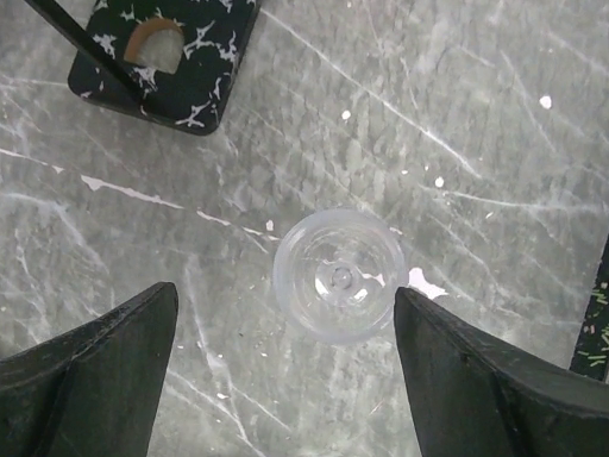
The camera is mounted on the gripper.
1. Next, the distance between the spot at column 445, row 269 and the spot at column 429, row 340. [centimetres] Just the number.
26.8
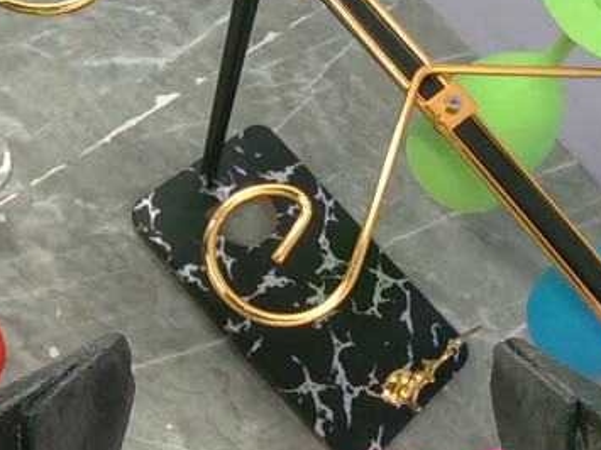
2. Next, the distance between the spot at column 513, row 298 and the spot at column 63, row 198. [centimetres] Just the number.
38.2
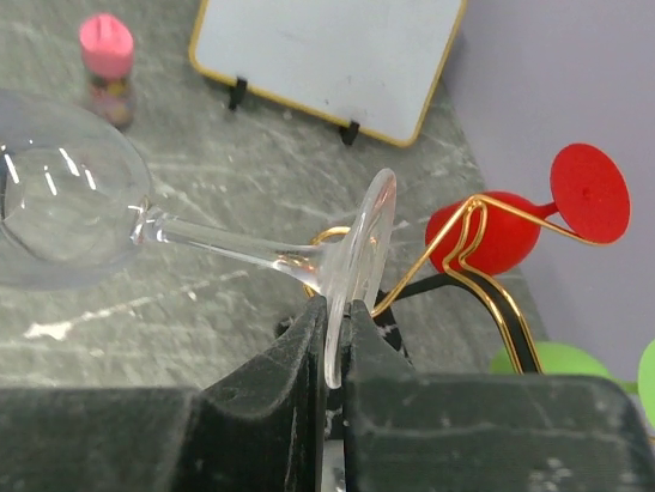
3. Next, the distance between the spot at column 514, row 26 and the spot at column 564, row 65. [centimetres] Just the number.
9.2
